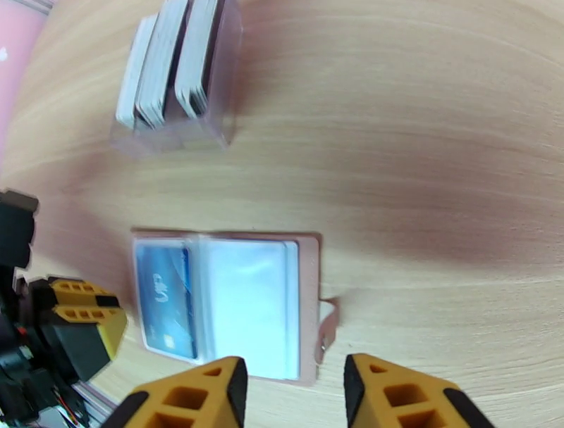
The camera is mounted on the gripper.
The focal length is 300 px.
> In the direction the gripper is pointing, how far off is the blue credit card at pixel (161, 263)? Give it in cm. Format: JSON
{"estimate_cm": 10.9}
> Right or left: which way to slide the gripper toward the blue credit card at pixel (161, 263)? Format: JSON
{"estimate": "left"}
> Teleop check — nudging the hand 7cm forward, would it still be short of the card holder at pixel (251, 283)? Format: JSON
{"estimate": true}
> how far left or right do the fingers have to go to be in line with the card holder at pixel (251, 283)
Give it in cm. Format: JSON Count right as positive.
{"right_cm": -2.9}
